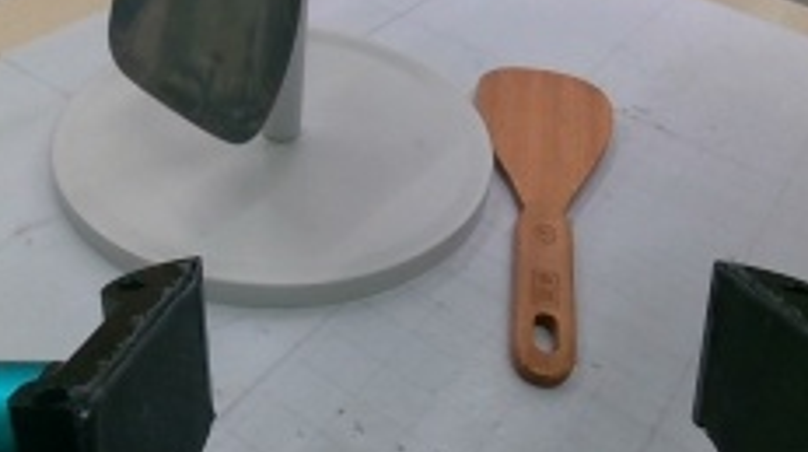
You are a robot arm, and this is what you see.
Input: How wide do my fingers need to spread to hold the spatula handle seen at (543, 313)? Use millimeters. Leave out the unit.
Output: 23
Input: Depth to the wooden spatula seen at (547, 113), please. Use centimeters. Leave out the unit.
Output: 40.9
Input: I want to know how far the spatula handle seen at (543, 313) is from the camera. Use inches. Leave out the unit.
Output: 12.0
